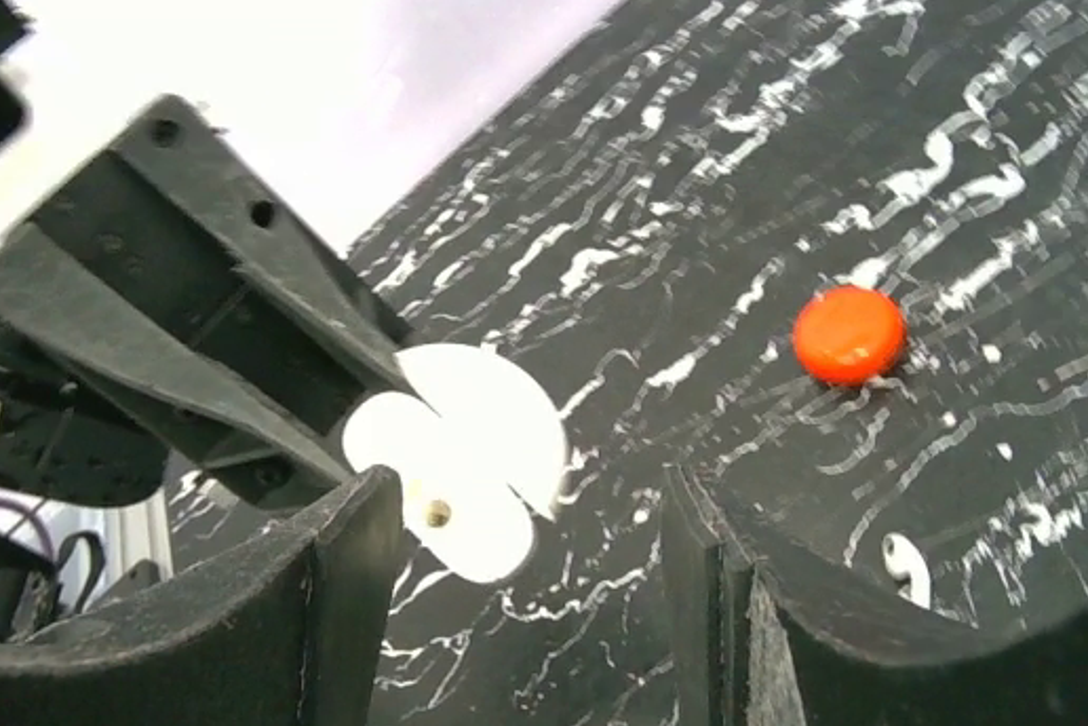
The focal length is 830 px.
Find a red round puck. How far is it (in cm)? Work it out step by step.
Pixel: (850, 332)
Edge pixels: (791, 335), (907, 335)
Size in pixels = 907 - 791 = 116 px
Real size ~ 5.1 cm
Distance = focal length * real size / size in pixels = 830 * 5.1 / 116 = 36.5 cm
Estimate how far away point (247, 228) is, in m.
0.217
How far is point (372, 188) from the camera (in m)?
0.743
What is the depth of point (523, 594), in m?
0.413
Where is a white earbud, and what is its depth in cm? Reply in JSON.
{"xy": [905, 570], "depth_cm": 31.8}
